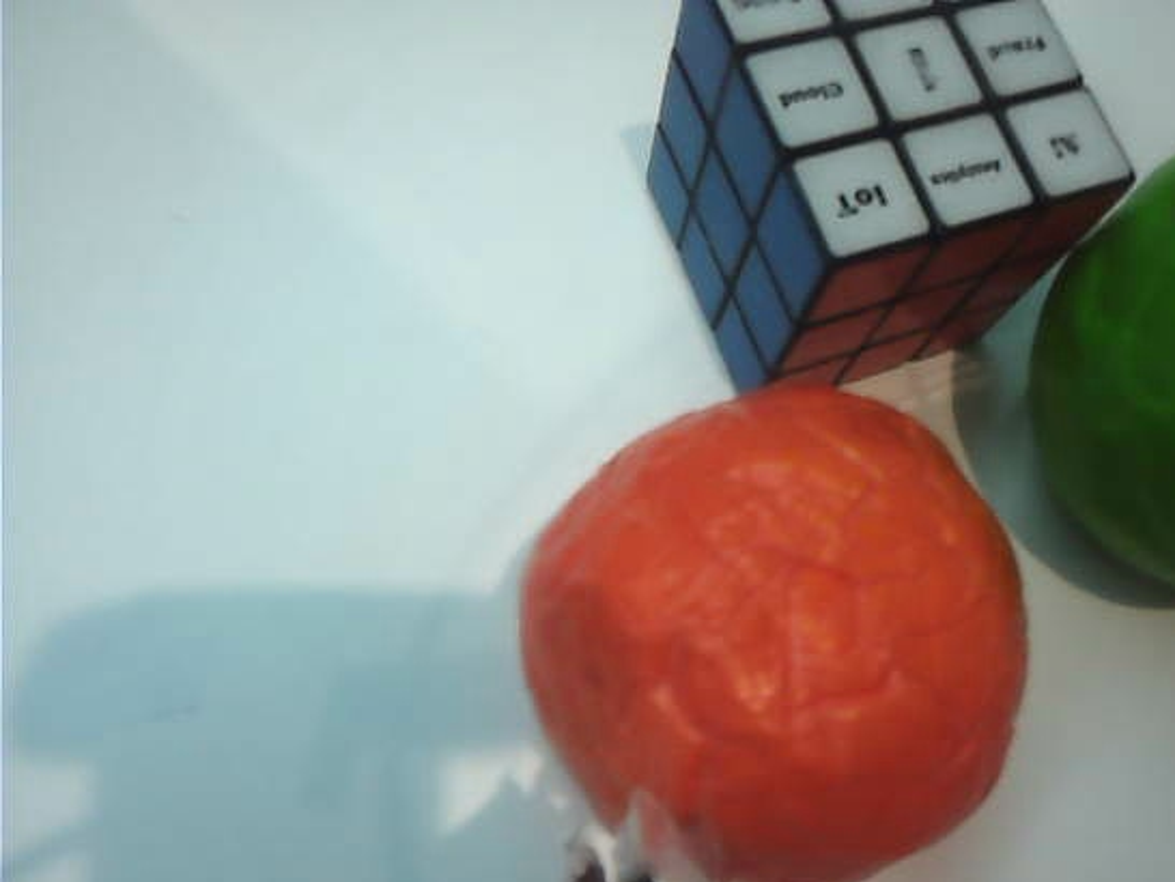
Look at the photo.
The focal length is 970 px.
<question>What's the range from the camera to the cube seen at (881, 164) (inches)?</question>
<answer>approx. 5.8 inches</answer>
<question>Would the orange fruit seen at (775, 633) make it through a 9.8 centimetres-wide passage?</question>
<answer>yes</answer>
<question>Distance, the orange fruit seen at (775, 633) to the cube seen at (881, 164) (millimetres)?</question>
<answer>approx. 78 millimetres</answer>
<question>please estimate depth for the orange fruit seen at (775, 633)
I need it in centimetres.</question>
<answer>approx. 11.2 centimetres</answer>
